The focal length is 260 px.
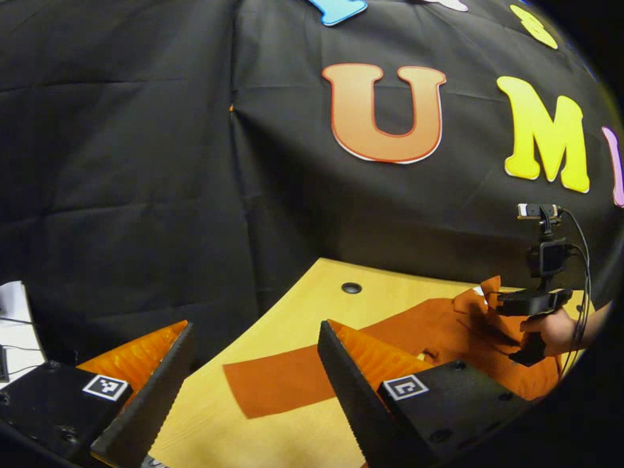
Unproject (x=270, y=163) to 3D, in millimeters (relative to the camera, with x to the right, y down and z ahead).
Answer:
(-116, -233, 710)

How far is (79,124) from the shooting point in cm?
36.3

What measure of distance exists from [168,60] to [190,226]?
1.844 feet

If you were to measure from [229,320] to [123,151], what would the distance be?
0.672 m

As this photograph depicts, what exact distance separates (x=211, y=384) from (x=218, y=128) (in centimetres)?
70.5

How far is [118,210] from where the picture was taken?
0.497 meters

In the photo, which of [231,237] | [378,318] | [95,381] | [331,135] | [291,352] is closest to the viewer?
[95,381]

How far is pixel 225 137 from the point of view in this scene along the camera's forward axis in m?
0.656

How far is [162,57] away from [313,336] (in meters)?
0.877

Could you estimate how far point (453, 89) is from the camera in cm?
48.5

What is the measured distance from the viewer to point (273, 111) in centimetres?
63.9

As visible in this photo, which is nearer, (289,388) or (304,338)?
(289,388)

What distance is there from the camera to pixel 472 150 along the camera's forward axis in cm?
51.8

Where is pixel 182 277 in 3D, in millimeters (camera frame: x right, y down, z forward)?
(-364, 146, 653)

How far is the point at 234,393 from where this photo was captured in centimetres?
30.6

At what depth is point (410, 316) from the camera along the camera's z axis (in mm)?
531

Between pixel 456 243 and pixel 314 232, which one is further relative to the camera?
pixel 314 232

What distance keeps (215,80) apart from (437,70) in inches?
25.00

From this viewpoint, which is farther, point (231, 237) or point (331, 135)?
point (231, 237)

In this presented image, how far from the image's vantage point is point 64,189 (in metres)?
0.381

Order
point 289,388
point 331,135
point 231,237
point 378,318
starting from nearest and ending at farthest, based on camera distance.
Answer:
point 289,388
point 378,318
point 331,135
point 231,237

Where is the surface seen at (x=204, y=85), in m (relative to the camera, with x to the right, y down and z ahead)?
(-0.285, -0.482, 0.561)

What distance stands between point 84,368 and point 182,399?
31.6 centimetres
